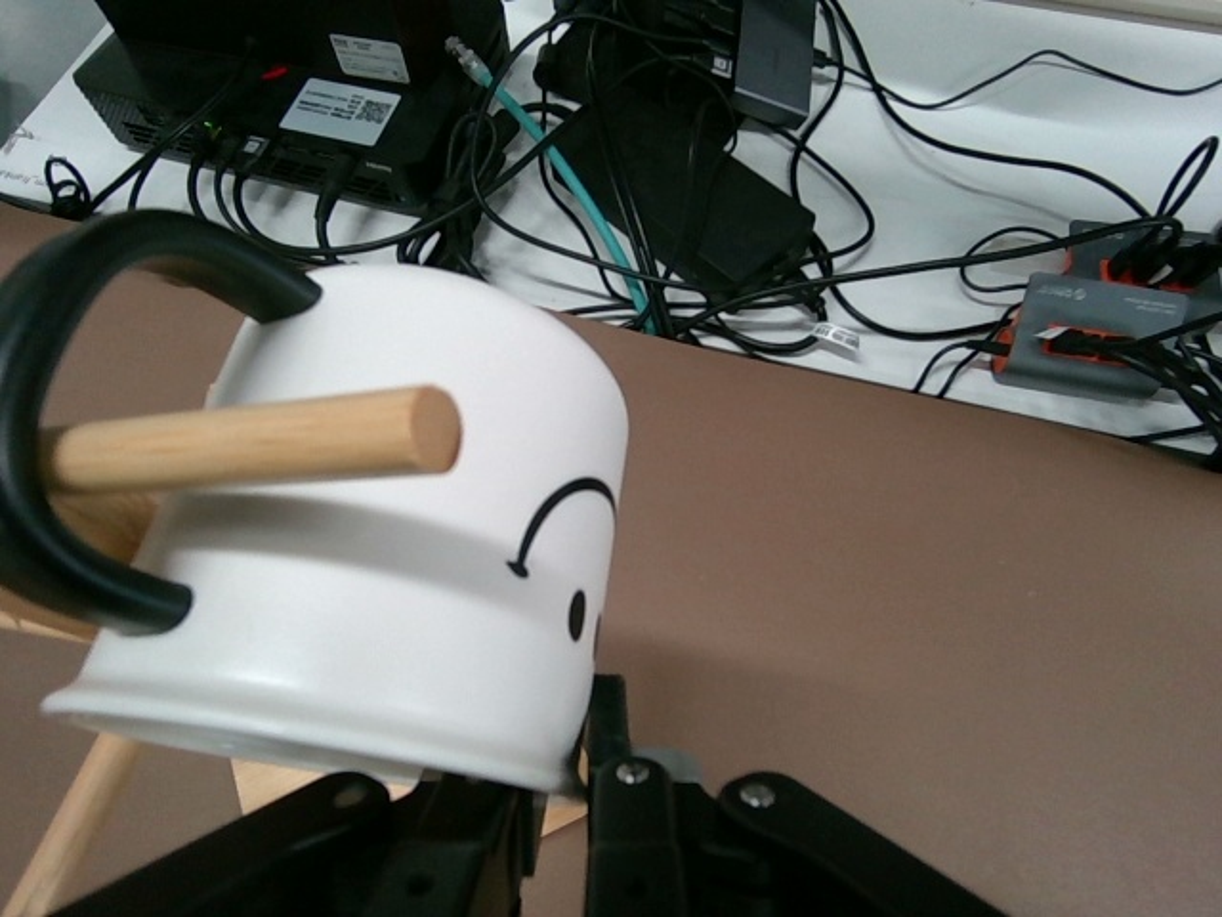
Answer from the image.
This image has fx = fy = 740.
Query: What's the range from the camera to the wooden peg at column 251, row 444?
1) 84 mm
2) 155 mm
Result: 1
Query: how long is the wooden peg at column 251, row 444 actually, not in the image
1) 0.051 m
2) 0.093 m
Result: 1
